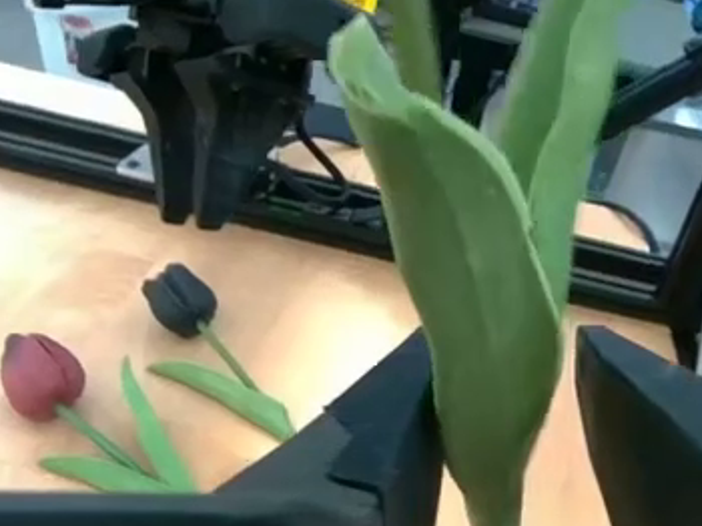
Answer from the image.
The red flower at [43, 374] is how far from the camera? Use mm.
That's 330mm.

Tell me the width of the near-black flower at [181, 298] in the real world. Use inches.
roughly 1.5in

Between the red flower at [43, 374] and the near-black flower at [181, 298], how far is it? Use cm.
I get 8.9cm.

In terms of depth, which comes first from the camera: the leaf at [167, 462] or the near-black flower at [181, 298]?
The leaf is closer.

